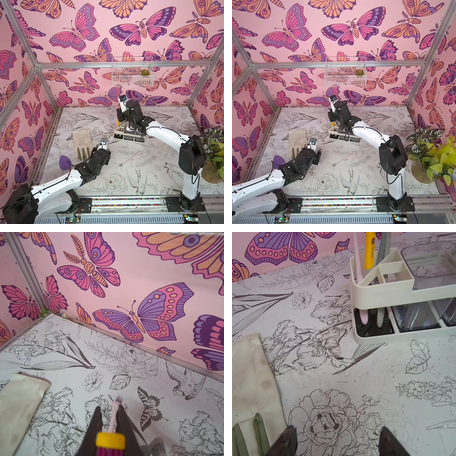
Centering the tool tip on the white oblong plastic toothbrush holder at (441,288) calls for a sideways translation of 5 inches to the right.
Only counting the approach direction, the white oblong plastic toothbrush holder at (441,288) is forward of the fingertip plane by 5 inches.
